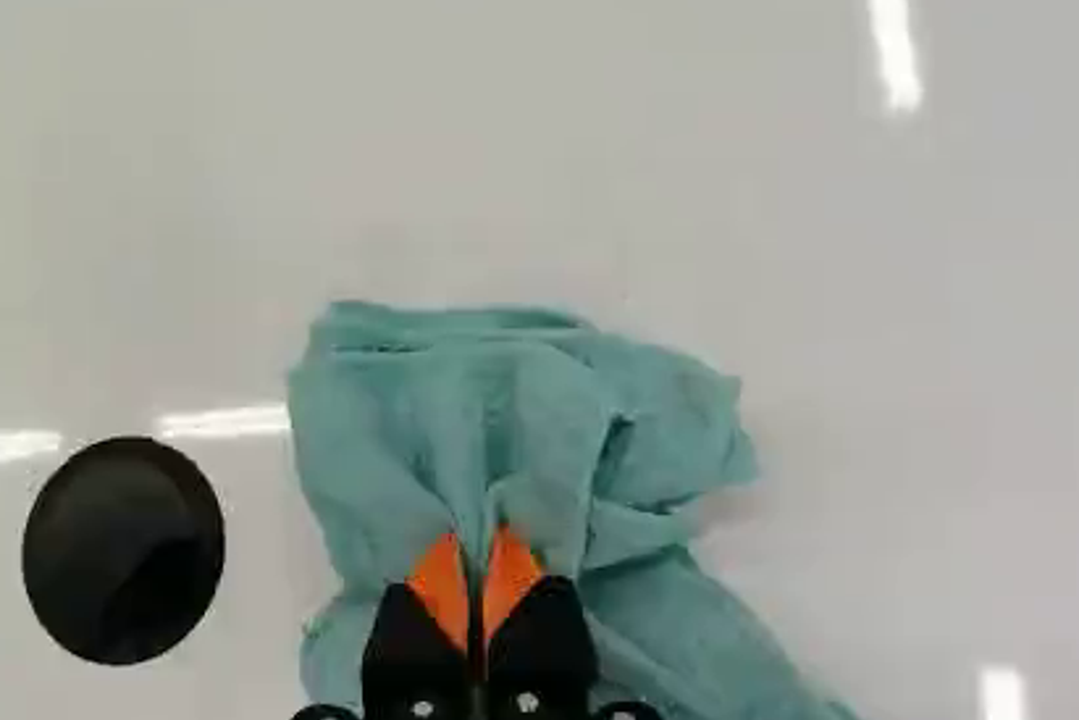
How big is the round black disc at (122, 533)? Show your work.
Physical size ≈ 8.1 cm
Edge pixels: (122, 440), (122, 663)
Size in pixels = 663 - 440 = 223 px
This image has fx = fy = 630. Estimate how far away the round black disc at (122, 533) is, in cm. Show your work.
Depth = focal length × physical size / size in pixels = 630 × 8.1 / 223 = 22.9 cm
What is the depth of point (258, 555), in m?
0.221
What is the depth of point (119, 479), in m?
0.233
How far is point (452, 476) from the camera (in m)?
0.180
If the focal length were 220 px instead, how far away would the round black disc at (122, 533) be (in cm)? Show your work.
Depth = focal length × physical size / size in pixels = 220 × 8.1 / 223 = 8.0 cm
